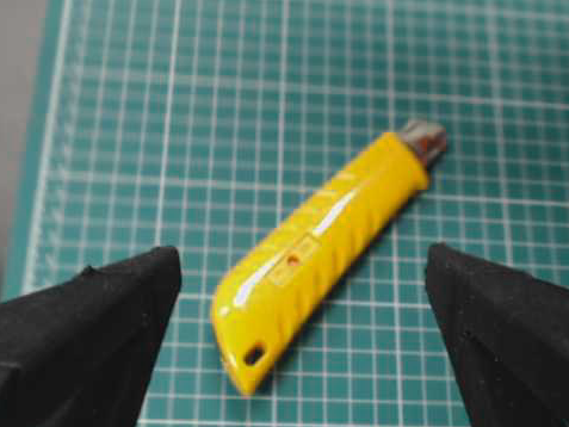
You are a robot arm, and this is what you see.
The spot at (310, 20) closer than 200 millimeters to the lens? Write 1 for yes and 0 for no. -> 0
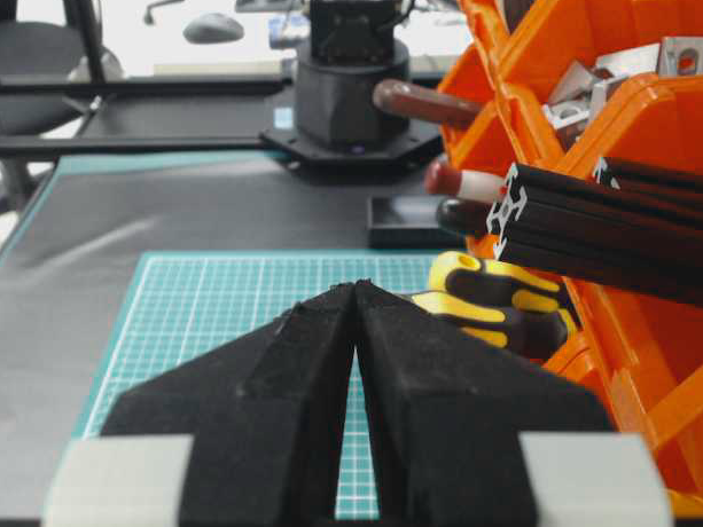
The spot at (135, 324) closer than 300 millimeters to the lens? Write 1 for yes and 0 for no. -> 0
